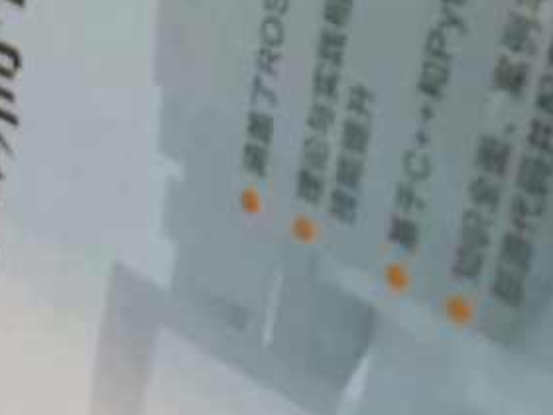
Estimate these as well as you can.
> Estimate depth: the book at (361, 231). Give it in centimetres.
The book at (361, 231) sits 12.7 cm from the camera.
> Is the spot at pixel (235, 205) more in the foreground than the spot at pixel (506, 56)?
no
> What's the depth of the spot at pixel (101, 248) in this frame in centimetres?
Looking through the camera, the spot at pixel (101, 248) is about 15.2 cm away.
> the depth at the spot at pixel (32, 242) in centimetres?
The distance from the camera to the spot at pixel (32, 242) is 15.9 cm.
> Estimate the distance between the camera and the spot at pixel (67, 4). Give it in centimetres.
In this image, the depth of the spot at pixel (67, 4) is roughly 14.4 cm.
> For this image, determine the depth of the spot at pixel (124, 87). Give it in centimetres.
The distance between the lens and the spot at pixel (124, 87) is 14.2 cm.
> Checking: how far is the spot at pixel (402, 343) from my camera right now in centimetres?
The distance from the camera to the spot at pixel (402, 343) comes out to 12.8 cm.
